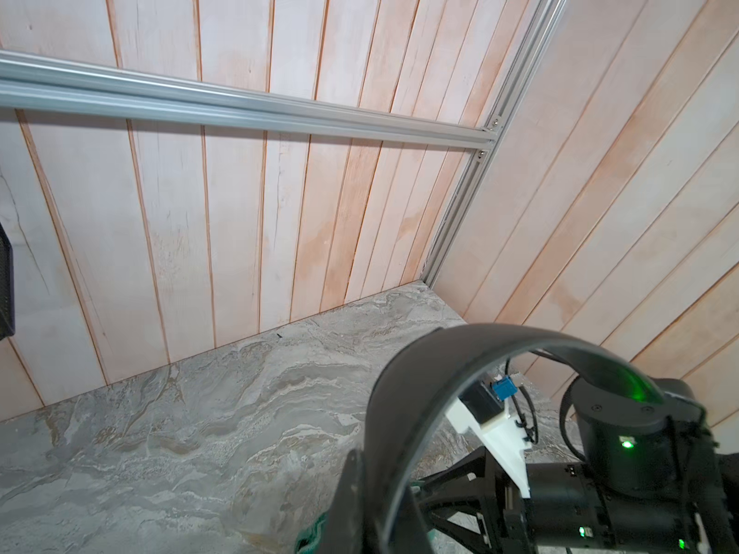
Quick one: depth of pixel (614,336)? Round it.
23 in
What's the distance from my viewpoint to pixel (442,502)? Round it.
11 in
how much farther is pixel (527,42) compared to pixel (90,168)
Round it.
10 in
Distance from camera: which is greater, pixel (231,464) or pixel (440,483)?
Pixel (231,464)
How far does pixel (440,483) sit from pixel (442,502)? Round it.
1 in
